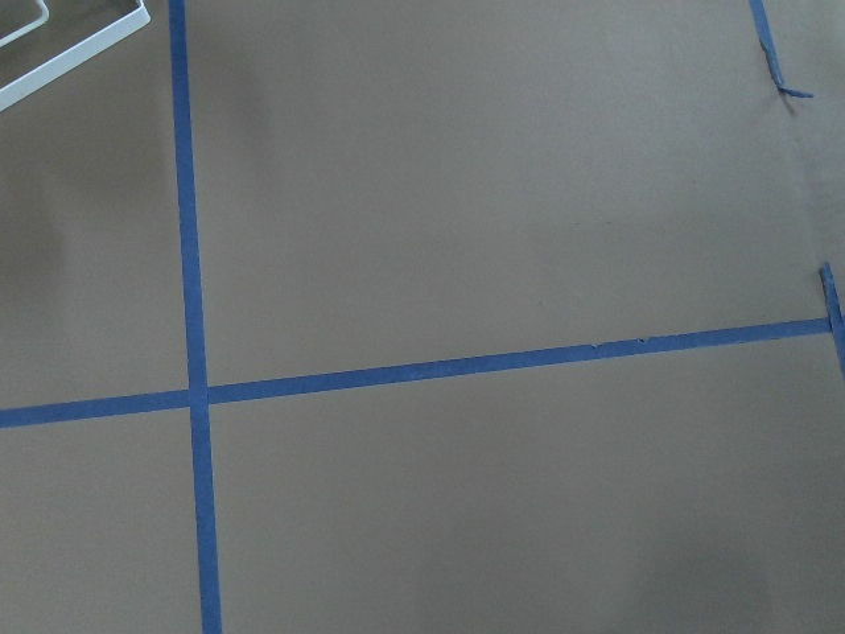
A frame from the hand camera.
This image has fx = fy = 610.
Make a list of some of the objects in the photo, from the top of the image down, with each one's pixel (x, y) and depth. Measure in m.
blue tape: [762, 27]; 0.435 m
white metal frame: [99, 41]; 0.372 m
blue tape: [197, 371]; 0.348 m
blue tape: [338, 381]; 0.356 m
blue tape: [155, 402]; 0.343 m

